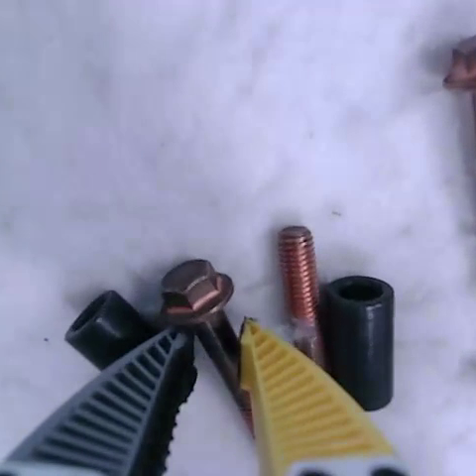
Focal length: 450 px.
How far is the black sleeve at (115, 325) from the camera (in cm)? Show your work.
True span: about 1.7 cm
Opposite edges: (86, 358), (132, 307)
Span in pixels = sqrt((132 - 86)^2 + (358 - 307)^2) = 69 px
Distance = focal length * true span / span in pixels = 450 * 1.7 / 69 = 11.1 cm
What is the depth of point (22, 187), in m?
0.113
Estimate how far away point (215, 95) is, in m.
0.109
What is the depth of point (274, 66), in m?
0.108
